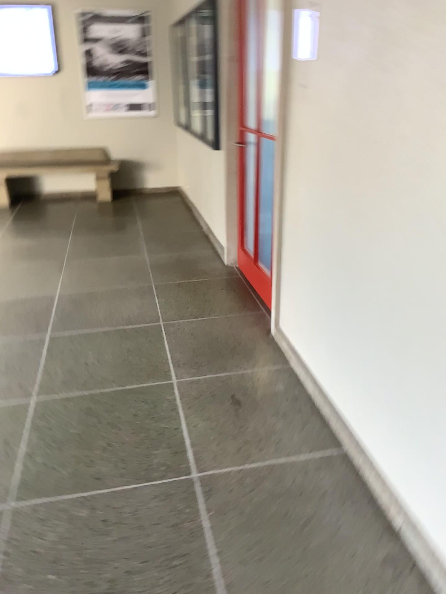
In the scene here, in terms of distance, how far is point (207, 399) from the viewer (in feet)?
8.00

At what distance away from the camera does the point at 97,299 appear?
3520mm

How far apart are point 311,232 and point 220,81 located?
2.00 metres

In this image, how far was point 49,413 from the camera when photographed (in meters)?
2.33

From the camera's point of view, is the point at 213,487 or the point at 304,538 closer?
the point at 304,538

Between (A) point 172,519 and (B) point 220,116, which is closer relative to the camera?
(A) point 172,519

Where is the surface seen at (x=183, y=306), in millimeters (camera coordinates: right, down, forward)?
(-276, 75, 3418)

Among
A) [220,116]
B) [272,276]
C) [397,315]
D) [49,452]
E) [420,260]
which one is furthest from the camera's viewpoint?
[220,116]

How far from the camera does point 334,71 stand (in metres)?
1.97

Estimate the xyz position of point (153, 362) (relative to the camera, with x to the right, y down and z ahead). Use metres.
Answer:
(-0.39, 0.37, 2.75)

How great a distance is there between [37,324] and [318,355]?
5.92 feet

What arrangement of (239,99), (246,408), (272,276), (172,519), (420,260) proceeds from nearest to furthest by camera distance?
(420,260)
(172,519)
(246,408)
(272,276)
(239,99)

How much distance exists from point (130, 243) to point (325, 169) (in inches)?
111

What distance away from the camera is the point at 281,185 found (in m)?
2.63

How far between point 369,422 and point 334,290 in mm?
562

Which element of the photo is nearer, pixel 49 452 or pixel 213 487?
pixel 213 487

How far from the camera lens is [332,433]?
7.18 ft

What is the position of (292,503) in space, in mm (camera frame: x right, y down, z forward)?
(252, 766, 1840)

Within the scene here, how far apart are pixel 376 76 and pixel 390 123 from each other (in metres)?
0.19

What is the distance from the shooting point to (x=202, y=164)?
4879mm

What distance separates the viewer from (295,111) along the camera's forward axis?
244cm

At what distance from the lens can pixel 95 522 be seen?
176 centimetres

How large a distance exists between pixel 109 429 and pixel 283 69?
1.89 meters
